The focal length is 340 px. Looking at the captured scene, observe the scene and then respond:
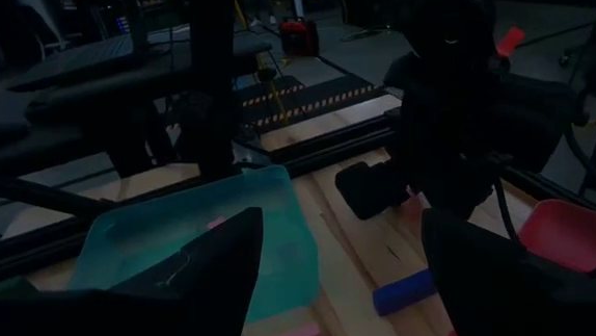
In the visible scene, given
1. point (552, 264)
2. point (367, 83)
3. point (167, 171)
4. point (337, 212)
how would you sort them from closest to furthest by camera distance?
point (552, 264)
point (337, 212)
point (167, 171)
point (367, 83)

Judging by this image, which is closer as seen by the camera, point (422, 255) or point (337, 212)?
point (422, 255)

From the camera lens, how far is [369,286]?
1.186 feet

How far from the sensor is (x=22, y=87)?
706mm

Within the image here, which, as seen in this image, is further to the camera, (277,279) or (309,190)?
(309,190)

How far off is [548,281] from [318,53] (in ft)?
13.568

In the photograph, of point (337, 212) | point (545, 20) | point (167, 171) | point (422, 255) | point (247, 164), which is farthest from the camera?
point (545, 20)

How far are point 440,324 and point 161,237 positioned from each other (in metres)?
0.369

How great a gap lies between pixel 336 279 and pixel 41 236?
446mm

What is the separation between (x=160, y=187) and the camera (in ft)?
1.934

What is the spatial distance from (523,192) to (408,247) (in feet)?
0.586

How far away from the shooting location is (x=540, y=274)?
0.205ft

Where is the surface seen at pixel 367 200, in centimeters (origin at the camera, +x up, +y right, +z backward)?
(-3.6, 7.8, -37.7)

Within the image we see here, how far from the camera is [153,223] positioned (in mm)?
477

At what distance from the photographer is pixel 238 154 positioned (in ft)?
1.972

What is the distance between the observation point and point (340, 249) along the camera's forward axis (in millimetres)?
412

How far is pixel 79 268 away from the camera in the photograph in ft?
1.218

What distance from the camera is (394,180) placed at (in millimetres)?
386

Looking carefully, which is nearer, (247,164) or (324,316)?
(324,316)

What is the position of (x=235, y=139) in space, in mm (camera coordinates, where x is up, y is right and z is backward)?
(45, -100, -545)

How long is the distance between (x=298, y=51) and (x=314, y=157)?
11.804 ft

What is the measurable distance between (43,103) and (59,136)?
7.3 centimetres

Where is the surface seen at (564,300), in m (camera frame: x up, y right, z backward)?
(-0.022, 0.044, -0.053)
